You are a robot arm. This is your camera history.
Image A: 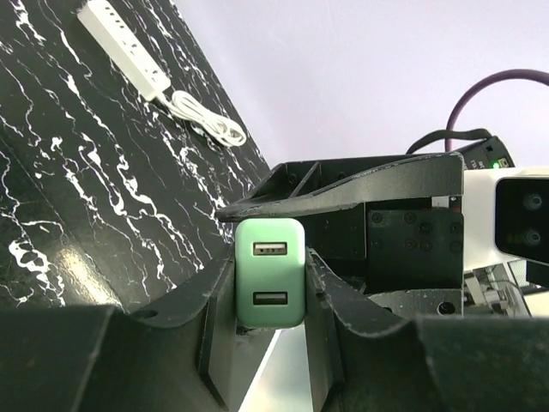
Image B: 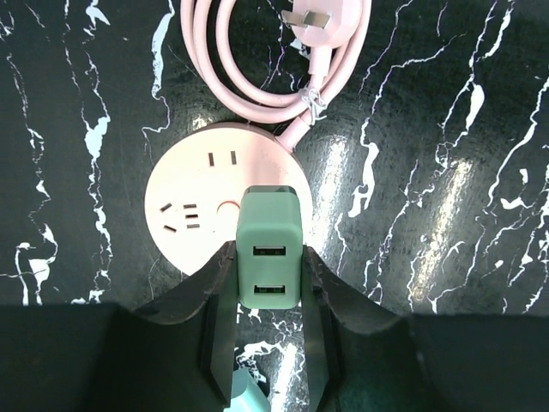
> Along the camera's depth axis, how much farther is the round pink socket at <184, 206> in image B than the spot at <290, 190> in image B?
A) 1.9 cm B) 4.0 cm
B
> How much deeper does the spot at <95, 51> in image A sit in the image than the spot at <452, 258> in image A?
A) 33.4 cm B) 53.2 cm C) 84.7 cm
A
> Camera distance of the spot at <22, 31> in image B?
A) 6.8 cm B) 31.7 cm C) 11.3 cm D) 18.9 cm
D
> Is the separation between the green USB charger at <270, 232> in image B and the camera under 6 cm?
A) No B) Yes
A
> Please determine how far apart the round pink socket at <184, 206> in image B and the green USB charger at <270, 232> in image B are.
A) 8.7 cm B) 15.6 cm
A
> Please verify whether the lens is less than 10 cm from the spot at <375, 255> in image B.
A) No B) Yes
A
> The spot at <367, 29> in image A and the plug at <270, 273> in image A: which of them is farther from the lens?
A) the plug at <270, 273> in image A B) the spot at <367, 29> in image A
B
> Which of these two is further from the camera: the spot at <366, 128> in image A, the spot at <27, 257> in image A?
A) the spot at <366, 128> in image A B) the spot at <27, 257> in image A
A
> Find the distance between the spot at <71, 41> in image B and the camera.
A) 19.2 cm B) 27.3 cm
A
